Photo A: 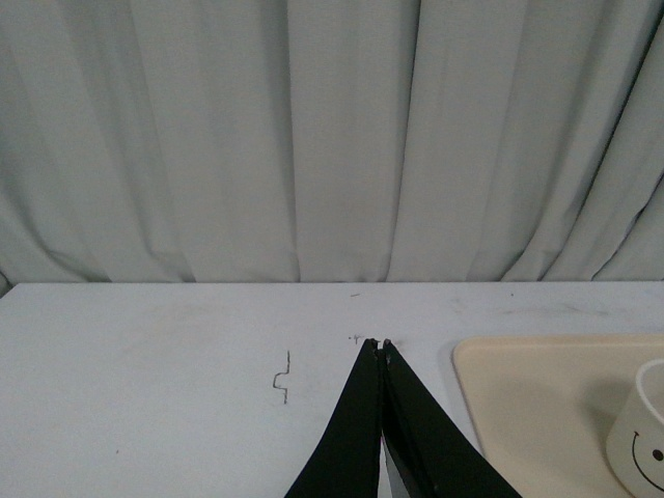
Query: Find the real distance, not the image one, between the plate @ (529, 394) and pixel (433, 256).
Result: about 0.201 meters
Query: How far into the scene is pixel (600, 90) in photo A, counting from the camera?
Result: about 0.419 meters
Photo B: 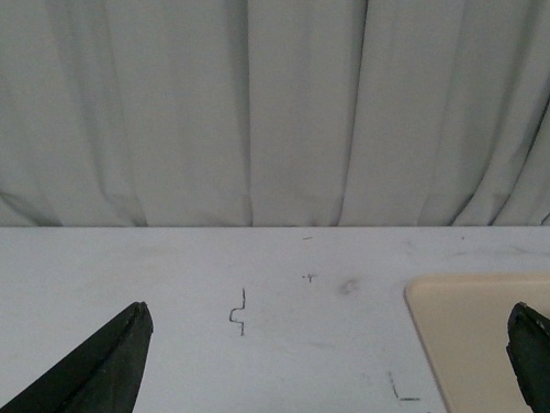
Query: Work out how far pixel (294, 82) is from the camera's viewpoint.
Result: about 0.480 meters
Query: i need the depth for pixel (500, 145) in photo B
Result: about 0.533 meters
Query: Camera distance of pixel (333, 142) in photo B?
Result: about 0.527 meters
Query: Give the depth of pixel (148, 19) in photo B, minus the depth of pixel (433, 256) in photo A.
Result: -0.102 meters
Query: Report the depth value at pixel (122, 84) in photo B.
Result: about 0.477 meters
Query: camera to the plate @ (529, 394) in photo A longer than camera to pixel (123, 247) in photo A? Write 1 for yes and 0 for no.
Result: 0
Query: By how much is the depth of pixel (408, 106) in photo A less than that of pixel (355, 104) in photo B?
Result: 0.081 meters
